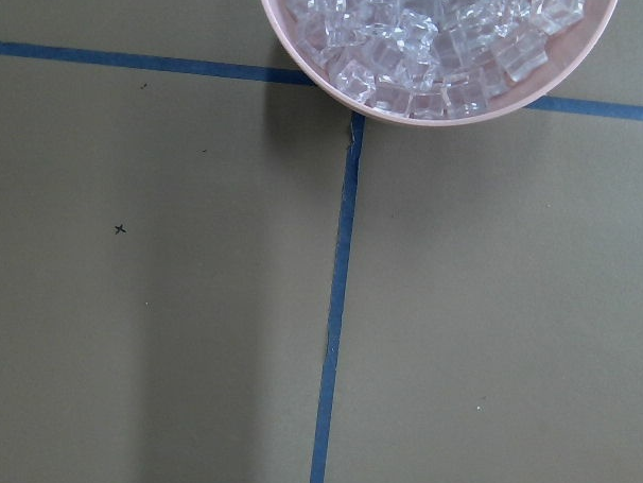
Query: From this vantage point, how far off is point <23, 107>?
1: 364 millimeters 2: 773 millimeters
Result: 1: 364 millimeters
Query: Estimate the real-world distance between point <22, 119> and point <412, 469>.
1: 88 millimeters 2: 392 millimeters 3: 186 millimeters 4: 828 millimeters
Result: 2: 392 millimeters
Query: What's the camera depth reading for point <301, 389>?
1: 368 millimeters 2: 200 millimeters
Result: 1: 368 millimeters
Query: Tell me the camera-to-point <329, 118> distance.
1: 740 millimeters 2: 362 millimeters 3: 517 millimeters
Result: 2: 362 millimeters
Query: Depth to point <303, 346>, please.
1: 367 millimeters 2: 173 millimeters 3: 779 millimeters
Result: 1: 367 millimeters
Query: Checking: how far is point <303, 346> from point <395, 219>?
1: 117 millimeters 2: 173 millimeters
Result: 1: 117 millimeters
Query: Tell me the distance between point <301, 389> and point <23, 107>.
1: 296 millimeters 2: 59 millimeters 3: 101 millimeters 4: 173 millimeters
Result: 1: 296 millimeters
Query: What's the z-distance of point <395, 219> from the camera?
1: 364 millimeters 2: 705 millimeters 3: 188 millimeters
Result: 1: 364 millimeters
